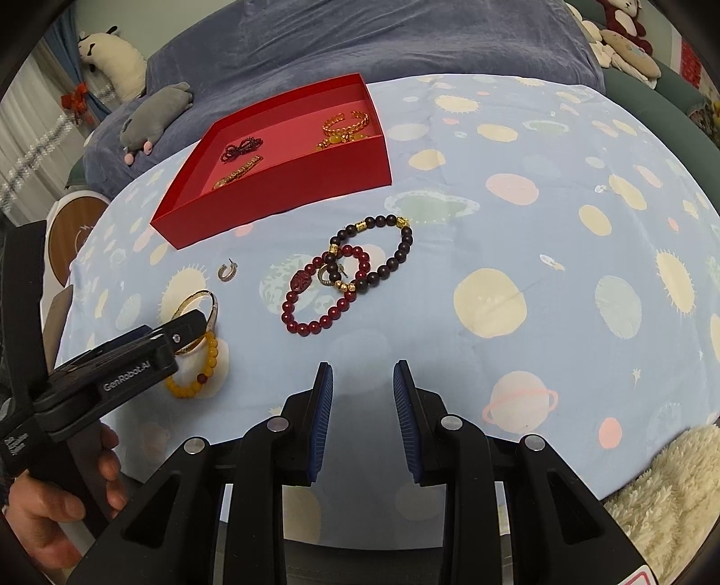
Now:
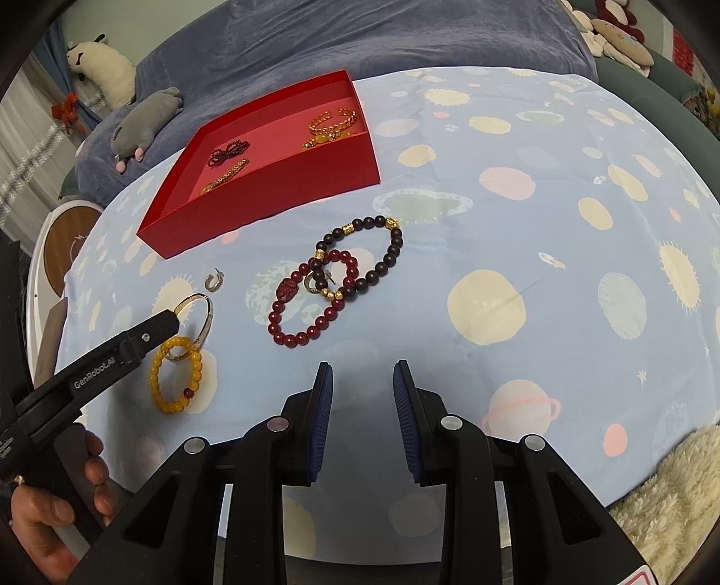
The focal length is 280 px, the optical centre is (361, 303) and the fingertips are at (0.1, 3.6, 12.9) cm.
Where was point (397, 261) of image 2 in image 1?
[407, 258]
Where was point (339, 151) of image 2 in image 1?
[353, 153]
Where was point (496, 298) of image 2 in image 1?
[499, 294]
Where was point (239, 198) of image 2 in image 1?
[252, 193]
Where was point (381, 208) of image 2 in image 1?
[393, 208]
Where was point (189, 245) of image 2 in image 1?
[202, 236]
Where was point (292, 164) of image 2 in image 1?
[305, 163]
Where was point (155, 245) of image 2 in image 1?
[168, 235]
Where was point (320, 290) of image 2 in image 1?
[334, 282]
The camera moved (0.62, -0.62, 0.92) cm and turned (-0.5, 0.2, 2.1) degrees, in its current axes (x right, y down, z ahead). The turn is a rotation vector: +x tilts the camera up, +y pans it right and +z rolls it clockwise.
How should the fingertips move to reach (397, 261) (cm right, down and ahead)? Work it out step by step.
Match in image 1: (407, 258)
Lens distortion: small
Without the rotation = (407, 258) rotated by (0.5, -0.2, -2.1) degrees = (404, 254)
Shift in x = 404 - 397 = 7 px, too small to triangulate
Depth ≈ 17.5 cm
Right of the camera = (x - centre x) * depth / focal length = (397 - 361) * 17.5 / 280 = 2.2 cm
Down from the camera = (y - centre y) * depth / focal length = (261 - 303) * 17.5 / 280 = -2.6 cm
From the fingertips = (right, down, depth) - fingertips = (2.2, -2.6, 17.5) - (0.1, 3.6, 12.9) = (2.1, -6.2, 4.6) cm
Between the fingers? no
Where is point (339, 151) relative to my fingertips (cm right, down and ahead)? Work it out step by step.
Match in image 1: (353, 153)
Lens distortion: too large to triangulate
Depth ≈ 18.1 cm
Right of the camera ≈ -1.6 cm
Down from the camera ≈ -10.9 cm
From the fingertips = (right, down, depth) - fingertips = (-1.6, -10.9, 18.1) - (0.1, 3.6, 12.9) = (-1.7, -14.5, 5.2) cm
Between the fingers? no
